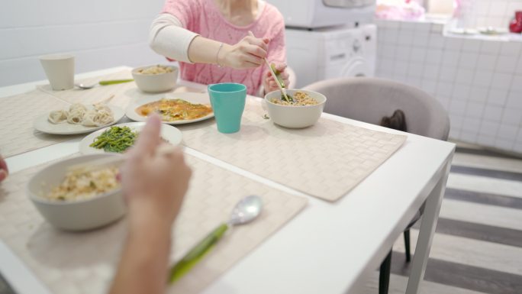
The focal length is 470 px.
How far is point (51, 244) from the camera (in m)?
0.638
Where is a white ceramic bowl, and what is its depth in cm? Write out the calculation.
Pixel: (72, 208)
Edges: (27, 183), (121, 216)
Size in pixels = sqrt((121 - 27)^2 + (216 - 183)^2) = 100 px
True size ≈ 13.5 cm
Depth = focal length * true size / size in pixels = 470 * 13.5 / 100 = 63.5 cm
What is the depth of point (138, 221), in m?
0.529
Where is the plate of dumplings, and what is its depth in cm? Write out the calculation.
Pixel: (78, 118)
Edges: (33, 125), (124, 112)
Size in pixels = sqrt((124 - 33)^2 + (125 - 112)^2) = 92 px
True size ≈ 18.9 cm
Depth = focal length * true size / size in pixels = 470 * 18.9 / 92 = 96.6 cm
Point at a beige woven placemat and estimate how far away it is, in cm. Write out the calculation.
Pixel: (298, 151)
Edges: (183, 137), (385, 160)
Size in pixels = sqrt((385 - 183)^2 + (160 - 137)^2) = 203 px
True size ≈ 38.1 cm
Depth = focal length * true size / size in pixels = 470 * 38.1 / 203 = 88.2 cm
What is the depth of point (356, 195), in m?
0.749
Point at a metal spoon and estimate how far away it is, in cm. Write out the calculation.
Pixel: (214, 237)
Edges: (169, 279), (260, 198)
Size in pixels = sqrt((260 - 169)^2 + (279 - 198)^2) = 122 px
True size ≈ 16.7 cm
Depth = focal length * true size / size in pixels = 470 * 16.7 / 122 = 64.3 cm
